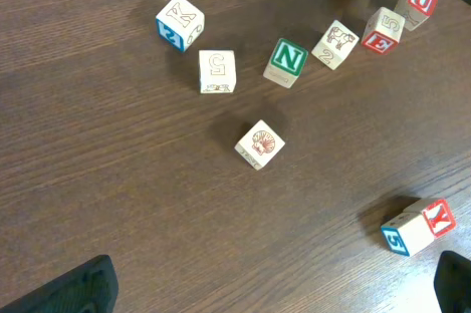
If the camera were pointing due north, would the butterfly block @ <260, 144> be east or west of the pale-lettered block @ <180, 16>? east
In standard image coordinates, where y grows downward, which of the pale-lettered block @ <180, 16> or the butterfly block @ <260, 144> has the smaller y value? the pale-lettered block
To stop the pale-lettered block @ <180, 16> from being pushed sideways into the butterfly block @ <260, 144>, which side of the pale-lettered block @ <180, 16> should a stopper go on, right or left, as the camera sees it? right
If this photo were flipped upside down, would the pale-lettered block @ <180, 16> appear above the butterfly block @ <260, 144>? no
